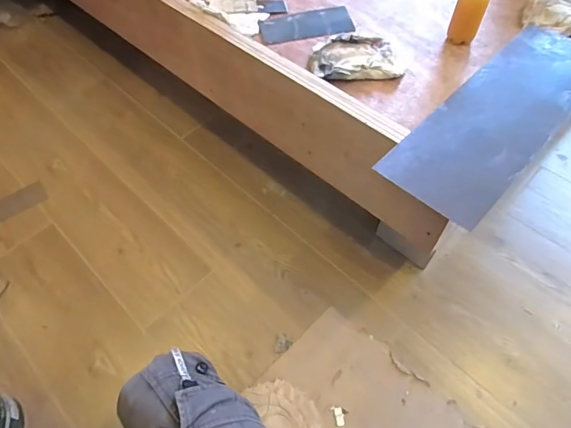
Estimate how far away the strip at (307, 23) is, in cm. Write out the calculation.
Edges: (259, 33), (351, 18)
True size ≈ 19.6 cm
Size in pixels = √((351 - 259)² + (33 - 18)²) = 93 px
Focal length ≈ 410 px
Distance = focal length · true size / size in pixels = 410 · 19.6 / 93 = 86.4 cm
